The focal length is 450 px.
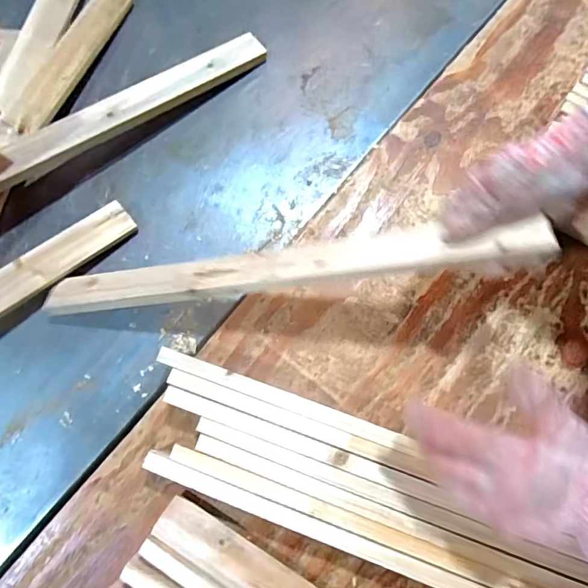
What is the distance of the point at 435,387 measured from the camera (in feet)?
1.521

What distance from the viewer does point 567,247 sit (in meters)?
0.503

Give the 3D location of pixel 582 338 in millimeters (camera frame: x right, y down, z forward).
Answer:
(300, 46, 472)

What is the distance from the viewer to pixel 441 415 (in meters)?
0.332

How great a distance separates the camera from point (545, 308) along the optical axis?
0.482 meters

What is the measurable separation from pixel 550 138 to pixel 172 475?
0.424m

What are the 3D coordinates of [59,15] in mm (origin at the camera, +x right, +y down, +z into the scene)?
(-308, -366, 597)

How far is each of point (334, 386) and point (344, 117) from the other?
332mm

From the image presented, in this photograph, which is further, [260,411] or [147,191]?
[147,191]

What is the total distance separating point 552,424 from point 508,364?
159mm

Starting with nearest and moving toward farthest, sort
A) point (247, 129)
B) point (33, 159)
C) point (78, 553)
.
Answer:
point (78, 553) → point (33, 159) → point (247, 129)

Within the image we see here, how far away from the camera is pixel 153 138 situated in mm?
565

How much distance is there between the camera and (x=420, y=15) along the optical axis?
2.000 ft

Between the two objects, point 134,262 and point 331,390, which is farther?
point 134,262

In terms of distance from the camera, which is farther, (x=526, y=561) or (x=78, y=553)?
(x=78, y=553)

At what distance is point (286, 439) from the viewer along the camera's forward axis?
1.371ft

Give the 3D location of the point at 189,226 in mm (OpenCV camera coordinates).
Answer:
(-124, -80, 539)

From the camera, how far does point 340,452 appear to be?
41.3 centimetres

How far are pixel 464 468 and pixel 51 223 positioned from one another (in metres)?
0.505

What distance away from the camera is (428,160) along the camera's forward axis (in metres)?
0.529

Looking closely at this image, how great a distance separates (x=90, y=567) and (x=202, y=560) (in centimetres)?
11.8

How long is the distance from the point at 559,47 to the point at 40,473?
2.517 ft

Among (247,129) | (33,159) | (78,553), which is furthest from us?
(247,129)
